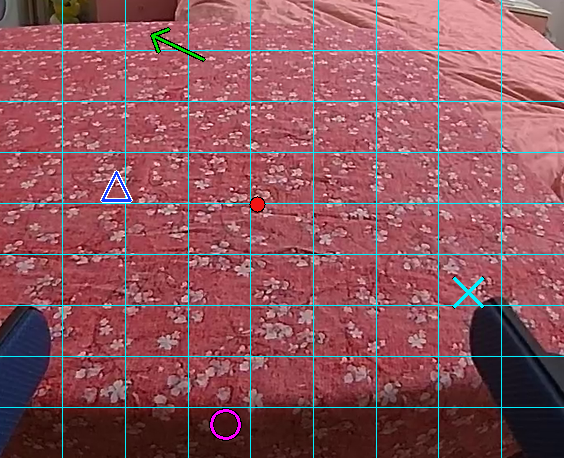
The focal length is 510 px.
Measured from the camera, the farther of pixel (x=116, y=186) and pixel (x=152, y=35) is pixel (x=152, y=35).
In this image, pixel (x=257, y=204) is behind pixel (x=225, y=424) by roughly 11.9 cm.
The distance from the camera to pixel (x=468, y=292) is 29.7 cm.
